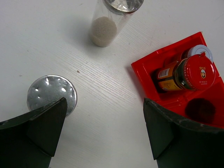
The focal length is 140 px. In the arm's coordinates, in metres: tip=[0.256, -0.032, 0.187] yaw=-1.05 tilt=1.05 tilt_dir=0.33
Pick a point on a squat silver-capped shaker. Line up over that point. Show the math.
Squat silver-capped shaker: at (51, 94)
Where the gripper would land: (83, 102)
Error right in the picture ≈ -0.056 m
Error up in the picture ≈ 0.007 m
Picture right, in the arm's axes = (cos(yaw), sin(yaw)) = (cos(-1.05), sin(-1.05)) = (0.498, -0.867)
Picture up, in the arm's axes = (-sin(yaw), cos(yaw)) = (0.867, 0.498)
Move = error right × picture right + error up × picture up = -0.056 × (0.498, -0.867) + 0.007 × (0.867, 0.498) = (-0.022, 0.052) m
Goal = tip + move = (0.256, -0.032) + (-0.022, 0.052) = (0.234, 0.020) m
Length of the move = √((-0.022)² + 0.052²) = 0.056 m
Lined up before moving (within 0.02 m)? 0.056 ≥ 0.02, so no
